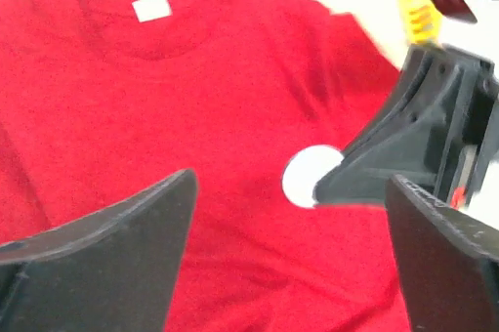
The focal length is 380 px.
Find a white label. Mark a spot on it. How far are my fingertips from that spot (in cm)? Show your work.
Where the fingertips would meet: at (289, 180), depth ≈ 14.9 cm
White label: at (152, 8), depth ≈ 38.7 cm
Forward = object depth - fingertip depth = 38.7 - 14.9 = 23.8 cm
Right of the fingertips ≈ -14.8 cm
Down from the fingertips ≈ -14.7 cm
Distance = √(forward² + right² + down²) = √(23.8² + (-14.8)² + (-14.7)²) = 31.6 cm
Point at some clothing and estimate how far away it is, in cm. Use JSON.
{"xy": [111, 103], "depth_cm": 35.3}
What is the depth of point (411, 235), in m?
0.11
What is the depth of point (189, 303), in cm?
36.7
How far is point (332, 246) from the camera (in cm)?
46.8
